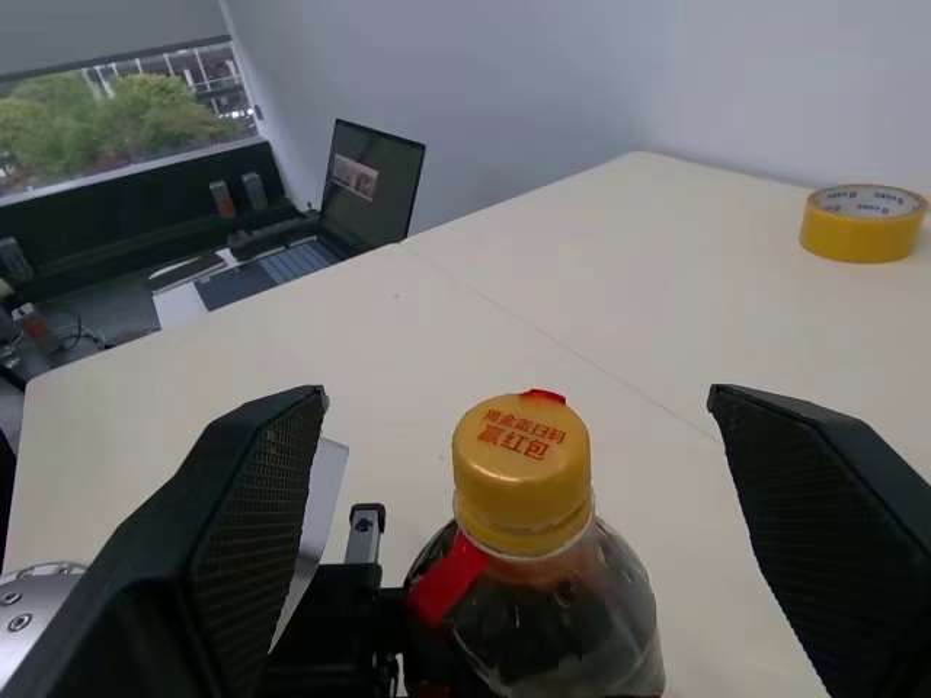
The laptop sits 94 cm from the camera.
